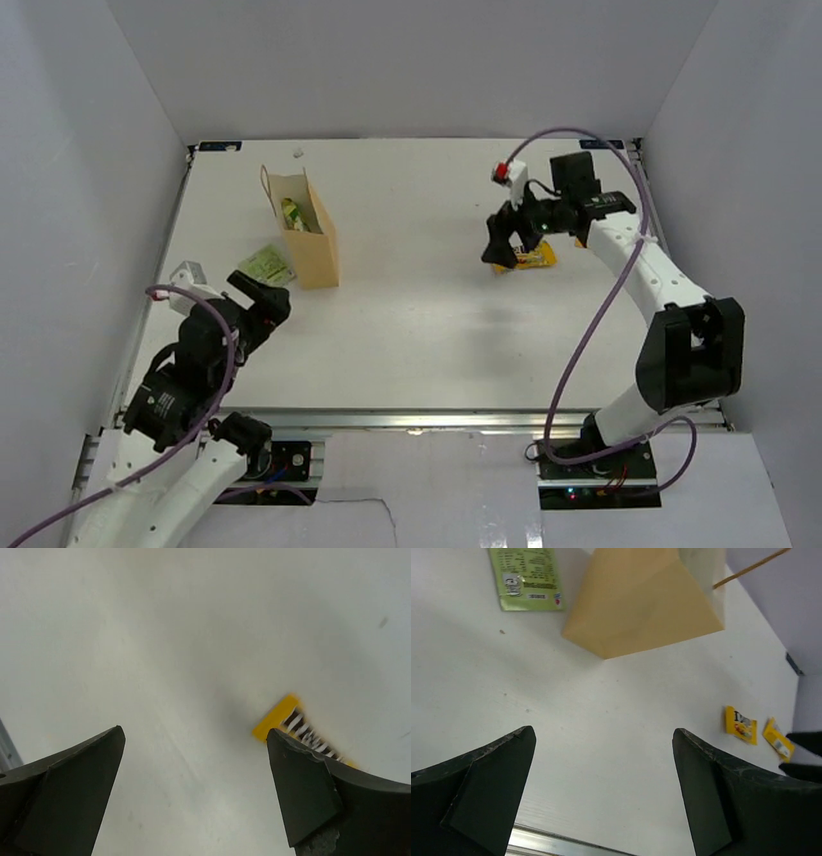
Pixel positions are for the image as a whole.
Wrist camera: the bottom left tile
1. Does the packet at x=290, y=719 lie left or right of the jaws? Tell me briefly.
Right, I think.
2. Looking down the gripper's axis, how far ahead of the tips is the packet at x=290, y=719? Measure in centimeters. Tell me briefly.
The packet at x=290, y=719: 8.2 cm.
